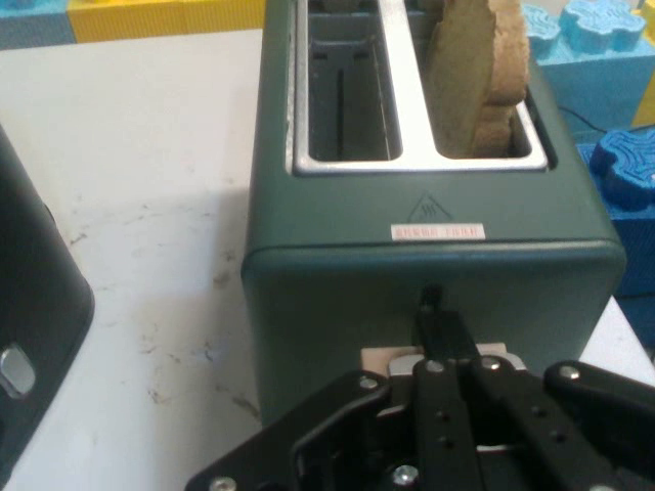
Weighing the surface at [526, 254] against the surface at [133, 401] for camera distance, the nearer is the surface at [526, 254].
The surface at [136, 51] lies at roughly 57 centimeters from the camera.
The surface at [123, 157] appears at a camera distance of 47 centimeters.
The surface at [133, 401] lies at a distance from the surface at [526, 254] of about 23 centimeters.
